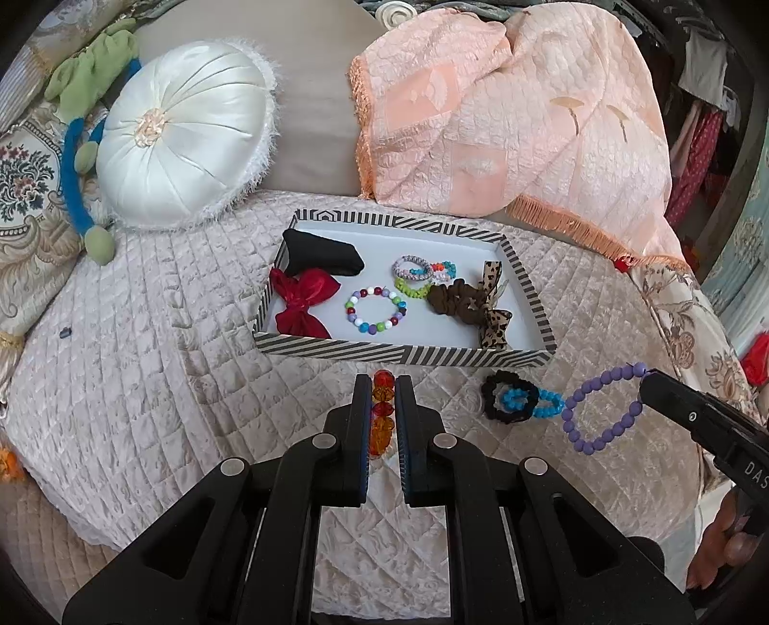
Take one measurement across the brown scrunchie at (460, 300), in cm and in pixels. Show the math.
Actual size: about 7.0 cm
Edge pixels: (430, 289), (482, 307)
Size in pixels = sqrt((482 - 430)^2 + (307 - 289)^2) = 55 px
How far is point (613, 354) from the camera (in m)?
0.355
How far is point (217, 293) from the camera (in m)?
0.332
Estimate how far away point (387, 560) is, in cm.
17.7
